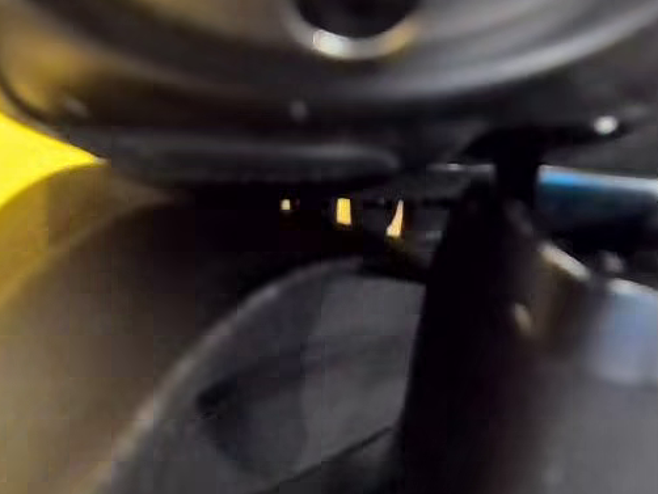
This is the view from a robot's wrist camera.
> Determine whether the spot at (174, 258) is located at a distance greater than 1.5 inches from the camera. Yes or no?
Yes.
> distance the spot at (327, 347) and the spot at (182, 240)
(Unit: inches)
Roughly 1.6 inches.
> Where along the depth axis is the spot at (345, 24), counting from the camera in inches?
Roughly 1.7 inches.
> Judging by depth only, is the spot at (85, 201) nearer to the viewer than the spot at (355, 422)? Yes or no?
Yes.
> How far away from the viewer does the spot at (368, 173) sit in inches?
Roughly 2.4 inches.
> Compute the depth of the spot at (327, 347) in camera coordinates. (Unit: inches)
Roughly 3.6 inches.
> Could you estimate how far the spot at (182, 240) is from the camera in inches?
Roughly 2.9 inches.
